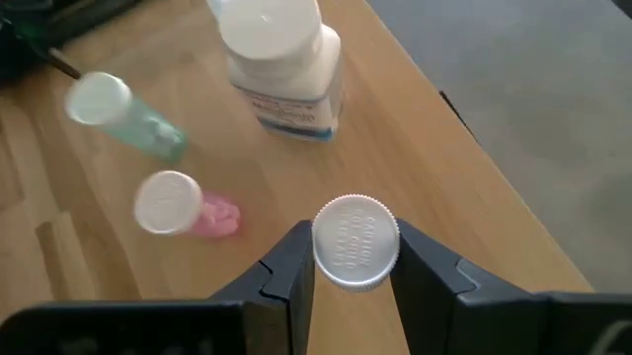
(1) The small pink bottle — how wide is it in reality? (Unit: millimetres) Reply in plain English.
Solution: Looks like 23 mm.
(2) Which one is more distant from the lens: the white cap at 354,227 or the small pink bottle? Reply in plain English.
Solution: The small pink bottle, I'd say.
